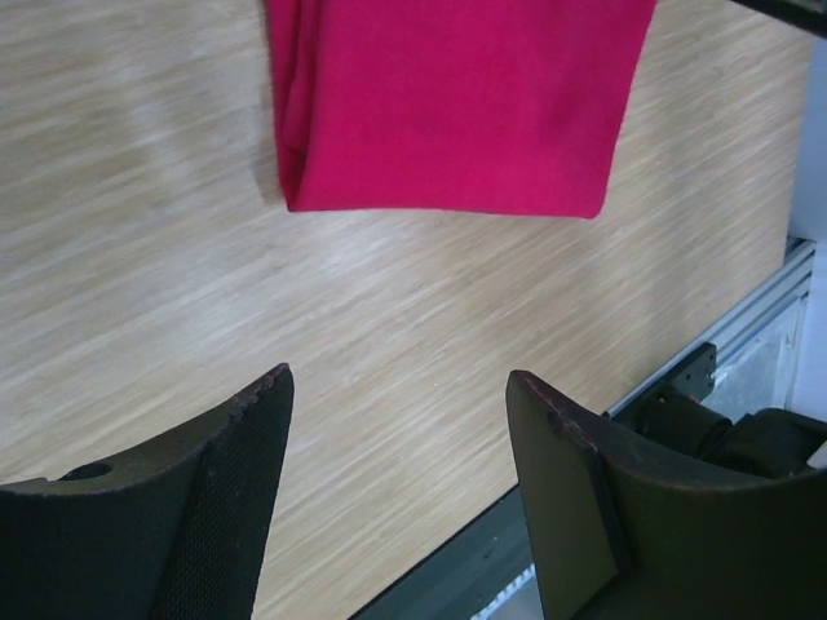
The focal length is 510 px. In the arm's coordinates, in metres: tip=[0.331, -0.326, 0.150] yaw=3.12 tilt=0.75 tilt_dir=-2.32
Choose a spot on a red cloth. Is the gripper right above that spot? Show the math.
Red cloth: at (481, 106)
Going straight down, the gripper lands at: (265, 273)
Error right in the image ≈ 0.111 m
Error up in the image ≈ 0.080 m
Image right, in the arm's axes = (cos(yaw), sin(yaw)) = (cos(3.12), sin(3.12)) = (-1.000, 0.022)
Image up, in the arm's axes = (-sin(yaw), cos(yaw)) = (-0.022, -1.000)
Move = error right × image right + error up × image up = 0.111 × (-1.000, 0.022) + 0.080 × (-0.022, -1.000) = (-0.113, -0.078) m
New position = tip + move = (0.331, -0.326) + (-0.113, -0.078) = (0.218, -0.404) m
Length of the move = √((-0.113)² + (-0.078)²) = 0.137 m
Lined up (within 0.02 m)? 0.137 ≥ 0.02, so no
